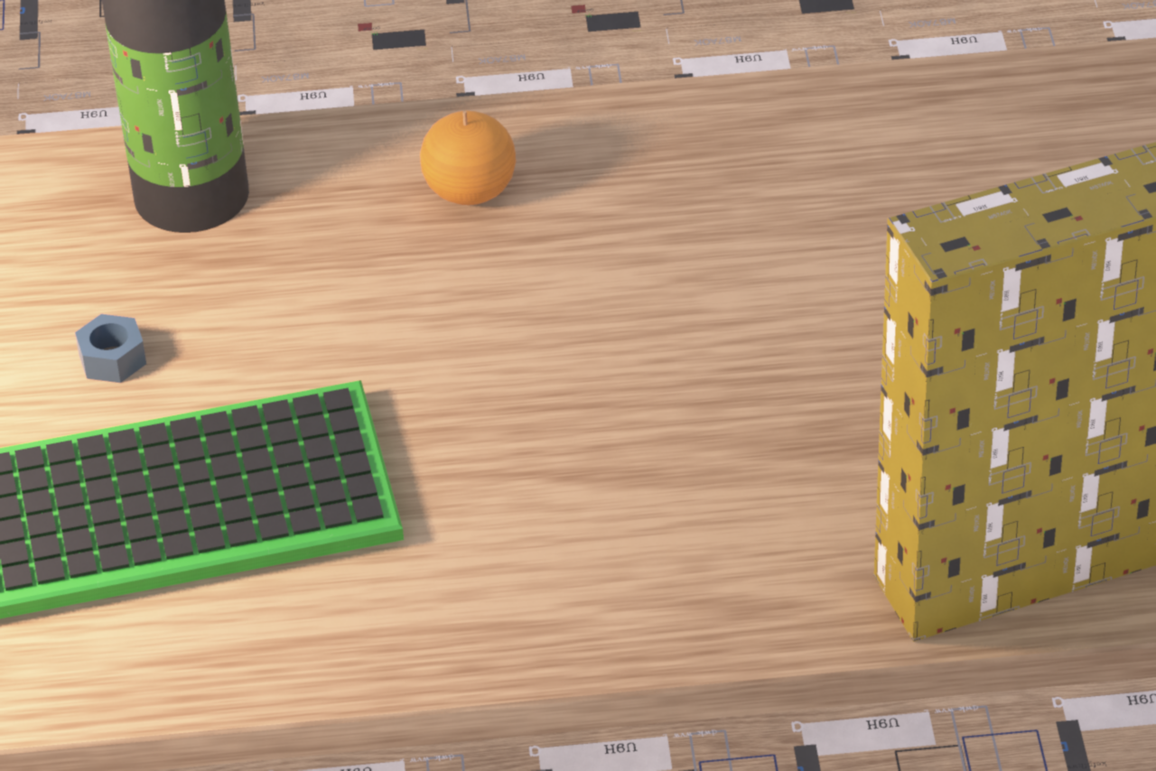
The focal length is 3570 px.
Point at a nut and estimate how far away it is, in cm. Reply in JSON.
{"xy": [109, 337], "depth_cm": 223.8}
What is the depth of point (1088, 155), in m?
2.345
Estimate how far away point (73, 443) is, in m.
2.165
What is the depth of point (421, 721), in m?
2.026
